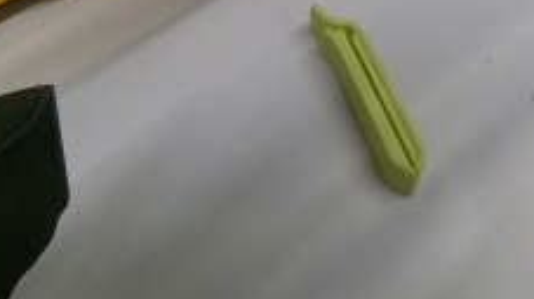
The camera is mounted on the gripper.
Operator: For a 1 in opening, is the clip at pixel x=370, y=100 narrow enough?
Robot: Yep.
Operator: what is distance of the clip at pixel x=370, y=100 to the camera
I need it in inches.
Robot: Roughly 5.6 in.
